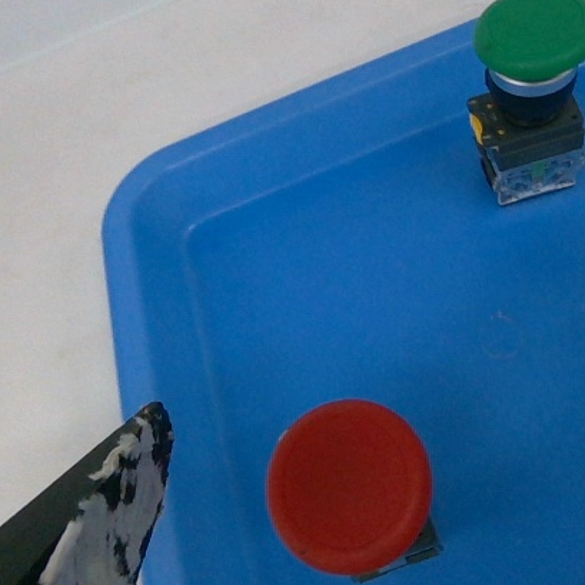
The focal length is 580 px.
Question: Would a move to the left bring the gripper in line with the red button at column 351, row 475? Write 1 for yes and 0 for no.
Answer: 1

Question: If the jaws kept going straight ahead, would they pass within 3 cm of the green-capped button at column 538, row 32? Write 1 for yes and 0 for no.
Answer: 0

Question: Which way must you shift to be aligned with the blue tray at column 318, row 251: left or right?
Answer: Easy: left.

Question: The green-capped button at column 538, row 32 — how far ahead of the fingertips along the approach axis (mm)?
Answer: Still 119 mm.

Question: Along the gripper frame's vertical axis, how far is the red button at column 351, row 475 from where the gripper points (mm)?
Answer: You'd move 30 mm down.

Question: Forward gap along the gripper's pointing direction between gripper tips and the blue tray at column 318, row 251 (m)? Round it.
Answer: The blue tray at column 318, row 251: 0.15 m.

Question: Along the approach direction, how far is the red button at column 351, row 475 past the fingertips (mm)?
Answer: It's 14 mm.

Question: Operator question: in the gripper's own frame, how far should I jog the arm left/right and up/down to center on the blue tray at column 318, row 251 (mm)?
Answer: You'd move 26 mm left and 40 mm down.

